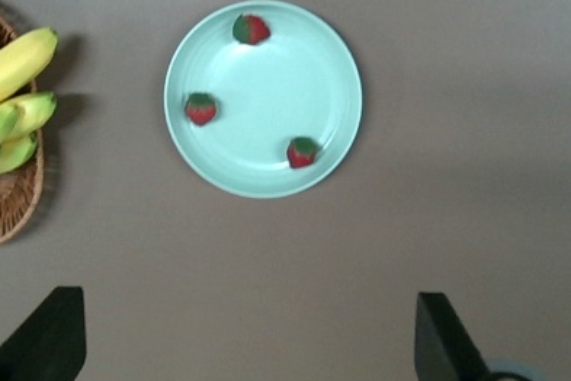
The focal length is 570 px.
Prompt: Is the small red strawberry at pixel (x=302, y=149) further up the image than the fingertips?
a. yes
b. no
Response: a

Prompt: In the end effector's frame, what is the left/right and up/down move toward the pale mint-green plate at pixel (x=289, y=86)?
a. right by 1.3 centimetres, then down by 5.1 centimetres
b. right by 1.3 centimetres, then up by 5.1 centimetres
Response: b

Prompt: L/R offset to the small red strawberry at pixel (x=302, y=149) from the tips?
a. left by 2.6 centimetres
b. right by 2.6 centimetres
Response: b

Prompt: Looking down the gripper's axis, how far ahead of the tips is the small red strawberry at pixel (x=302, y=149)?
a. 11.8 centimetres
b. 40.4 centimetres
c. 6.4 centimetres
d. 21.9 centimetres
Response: b

